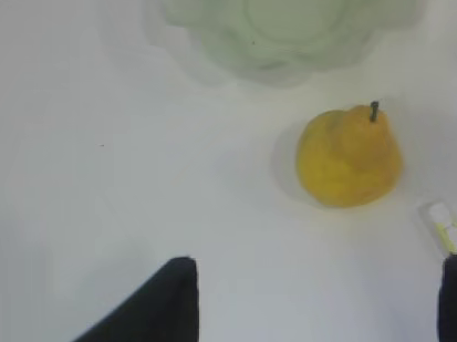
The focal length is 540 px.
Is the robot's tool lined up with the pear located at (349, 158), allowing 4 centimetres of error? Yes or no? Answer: no
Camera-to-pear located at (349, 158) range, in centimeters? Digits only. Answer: 35
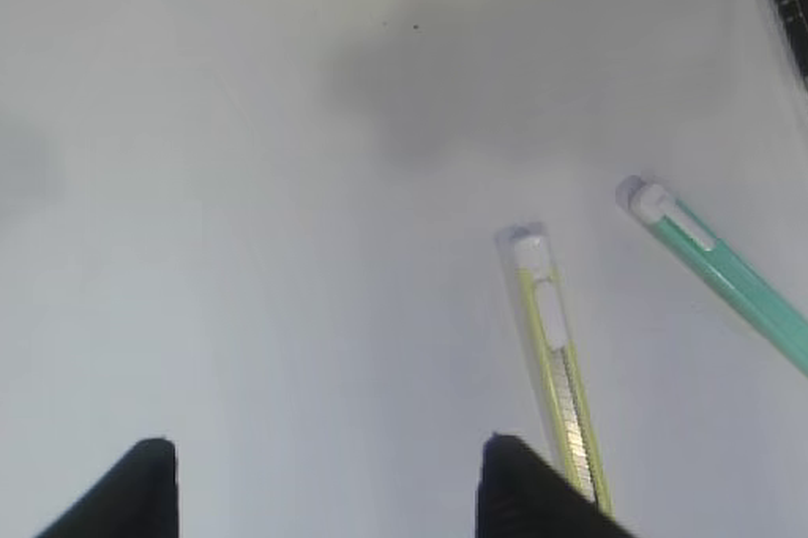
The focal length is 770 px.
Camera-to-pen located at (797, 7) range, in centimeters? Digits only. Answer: 34
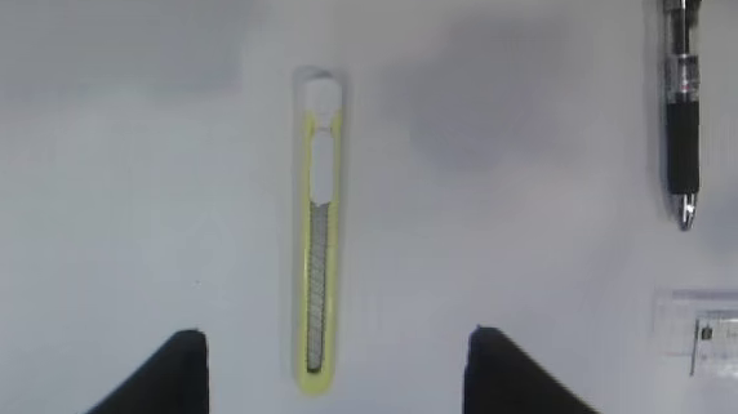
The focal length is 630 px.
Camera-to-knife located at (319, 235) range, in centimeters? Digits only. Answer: 26
